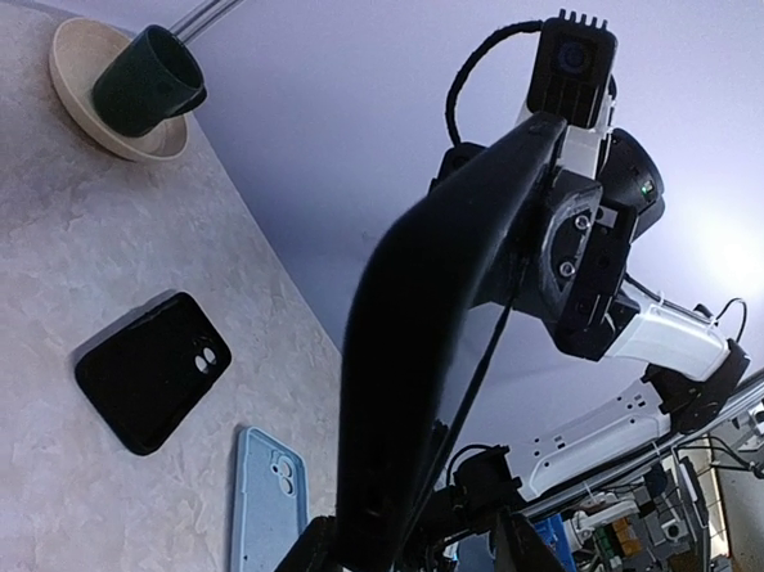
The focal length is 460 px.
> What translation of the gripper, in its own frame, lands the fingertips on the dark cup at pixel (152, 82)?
23.2cm to the left; 12.6cm up; 31.9cm forward
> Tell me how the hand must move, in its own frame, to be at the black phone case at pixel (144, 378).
18.6cm to the left; 7.7cm down; 16.5cm forward
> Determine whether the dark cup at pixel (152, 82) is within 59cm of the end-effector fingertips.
yep
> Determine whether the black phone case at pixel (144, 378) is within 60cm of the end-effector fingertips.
yep
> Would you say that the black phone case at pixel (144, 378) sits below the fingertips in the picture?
nope
